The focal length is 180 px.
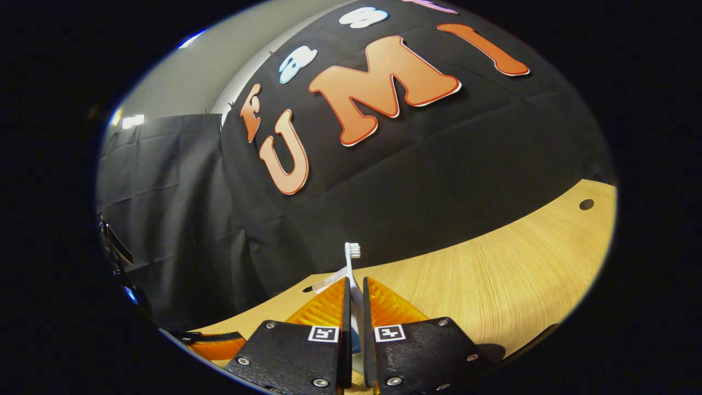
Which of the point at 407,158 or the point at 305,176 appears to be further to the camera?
the point at 305,176

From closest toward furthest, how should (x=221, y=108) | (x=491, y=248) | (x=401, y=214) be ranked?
(x=491, y=248) < (x=401, y=214) < (x=221, y=108)

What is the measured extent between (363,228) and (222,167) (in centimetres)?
96.0

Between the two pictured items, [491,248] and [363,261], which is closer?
[491,248]

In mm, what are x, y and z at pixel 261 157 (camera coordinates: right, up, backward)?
(-412, 234, -698)

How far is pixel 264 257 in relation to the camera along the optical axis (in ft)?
2.609

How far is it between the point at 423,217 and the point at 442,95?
0.338 m

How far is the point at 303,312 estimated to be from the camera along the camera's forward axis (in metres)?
0.084

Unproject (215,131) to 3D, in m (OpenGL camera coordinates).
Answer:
(-0.932, 0.548, -0.817)

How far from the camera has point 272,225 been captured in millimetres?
741

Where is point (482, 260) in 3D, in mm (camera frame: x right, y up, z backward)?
(251, -127, -256)

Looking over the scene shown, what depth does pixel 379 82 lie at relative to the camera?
1.128 feet

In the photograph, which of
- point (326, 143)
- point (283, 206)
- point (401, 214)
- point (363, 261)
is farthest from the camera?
point (283, 206)

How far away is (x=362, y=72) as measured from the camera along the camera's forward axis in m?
0.352

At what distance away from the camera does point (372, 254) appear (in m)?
0.522

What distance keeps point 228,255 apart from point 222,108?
46.61 inches

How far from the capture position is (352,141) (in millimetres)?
443

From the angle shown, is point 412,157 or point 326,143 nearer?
point 412,157

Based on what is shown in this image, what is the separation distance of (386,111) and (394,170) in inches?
6.75

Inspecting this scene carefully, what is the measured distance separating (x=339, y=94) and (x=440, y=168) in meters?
0.356

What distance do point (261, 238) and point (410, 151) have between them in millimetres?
798

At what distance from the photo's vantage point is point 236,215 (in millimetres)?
842

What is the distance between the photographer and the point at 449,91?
0.273 meters
